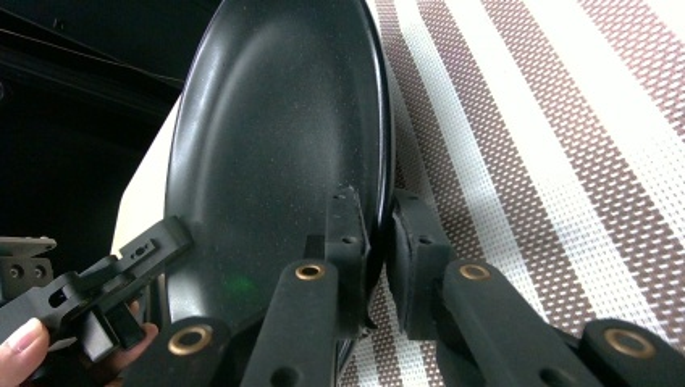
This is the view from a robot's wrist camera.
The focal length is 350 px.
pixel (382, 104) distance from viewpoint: 9.3cm.
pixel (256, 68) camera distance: 20.9cm.
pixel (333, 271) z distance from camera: 6.9cm.
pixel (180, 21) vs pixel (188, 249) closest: Pixel (188, 249).
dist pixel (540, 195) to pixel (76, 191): 170.6cm.
